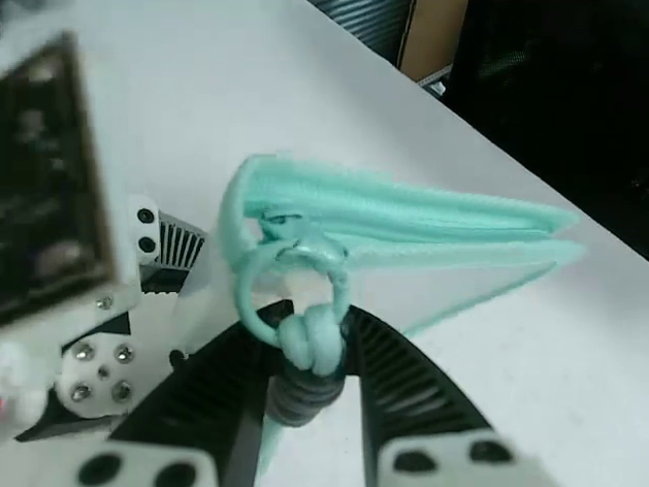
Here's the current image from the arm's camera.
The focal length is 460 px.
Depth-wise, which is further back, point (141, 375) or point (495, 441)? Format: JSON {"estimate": "point (141, 375)"}
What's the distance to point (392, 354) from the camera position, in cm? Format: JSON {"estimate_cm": 11.0}
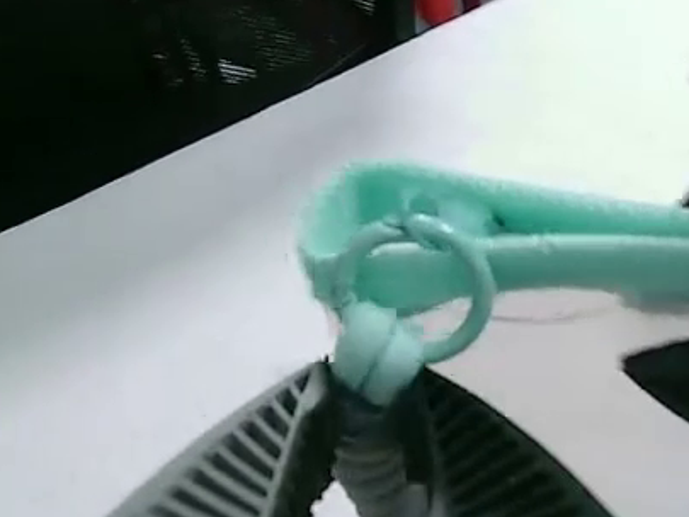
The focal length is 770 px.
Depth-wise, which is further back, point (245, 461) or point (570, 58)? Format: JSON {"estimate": "point (570, 58)"}
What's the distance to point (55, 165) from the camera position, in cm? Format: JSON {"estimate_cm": 66.4}
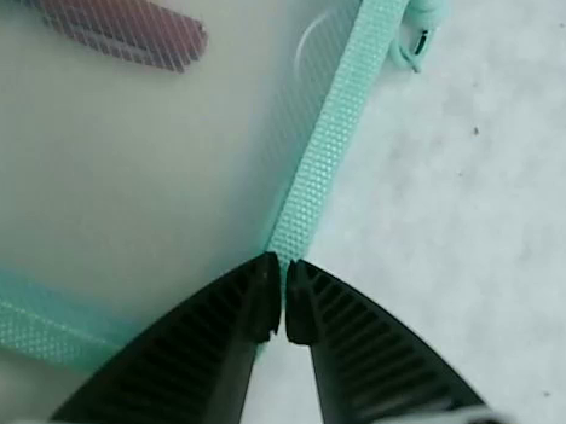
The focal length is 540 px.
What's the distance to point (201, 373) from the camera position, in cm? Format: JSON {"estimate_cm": 9.6}
